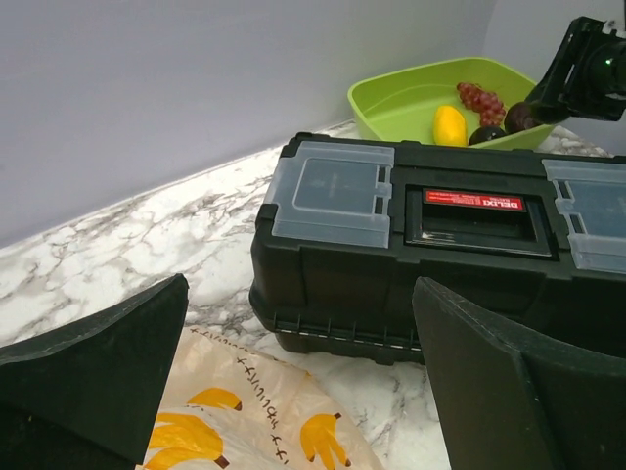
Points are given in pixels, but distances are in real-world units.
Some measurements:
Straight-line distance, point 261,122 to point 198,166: 14.7 centimeters.
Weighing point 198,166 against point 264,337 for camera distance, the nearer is point 264,337.
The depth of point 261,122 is 72.9 centimeters.
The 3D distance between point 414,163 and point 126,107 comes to 45.8 centimeters.
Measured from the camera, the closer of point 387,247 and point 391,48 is point 387,247.
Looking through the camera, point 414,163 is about 39.3 centimeters away.
